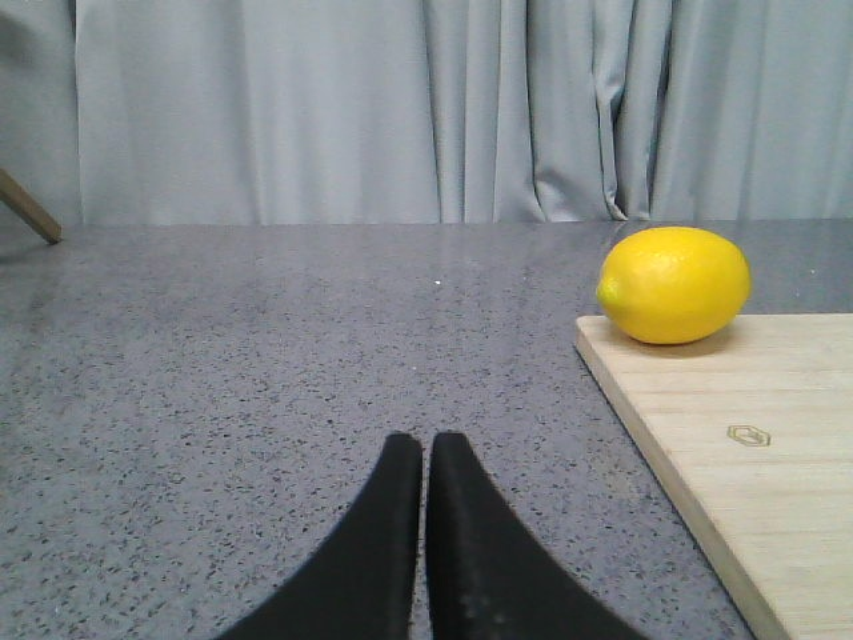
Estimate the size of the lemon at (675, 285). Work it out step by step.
Actual span ≈ 7.9 cm
Opposite edges: (597, 285), (749, 285)
Span in the image = 749 − 597 = 152 px
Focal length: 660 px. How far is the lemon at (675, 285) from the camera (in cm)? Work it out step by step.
Distance from the camera = focal length × actual span / span in the image = 660 × 7.9 / 152 = 34.3 cm
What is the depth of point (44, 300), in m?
0.494
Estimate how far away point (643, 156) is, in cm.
70.3
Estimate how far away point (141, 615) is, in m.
0.216
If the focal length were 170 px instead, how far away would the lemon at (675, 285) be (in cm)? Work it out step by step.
Distance from the camera = focal length × actual span / span in the image = 170 × 7.9 / 152 = 8.8 cm
